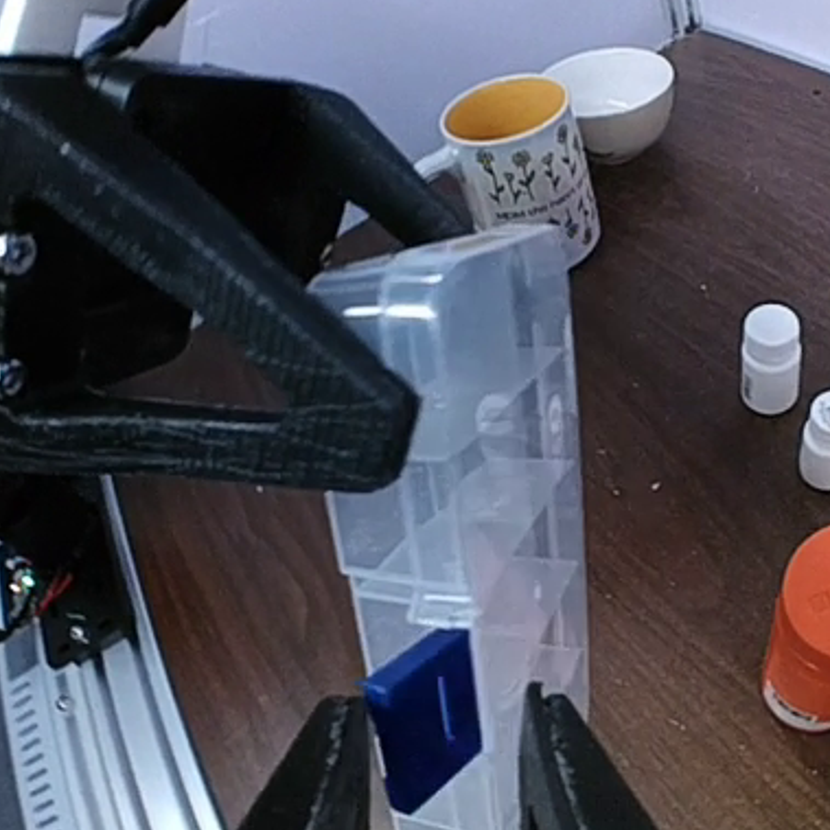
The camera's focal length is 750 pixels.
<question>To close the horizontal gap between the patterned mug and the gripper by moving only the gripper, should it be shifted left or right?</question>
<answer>right</answer>
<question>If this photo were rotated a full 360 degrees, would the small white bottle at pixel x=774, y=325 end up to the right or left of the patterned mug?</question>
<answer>right</answer>
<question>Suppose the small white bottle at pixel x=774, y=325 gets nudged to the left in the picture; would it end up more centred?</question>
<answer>yes</answer>
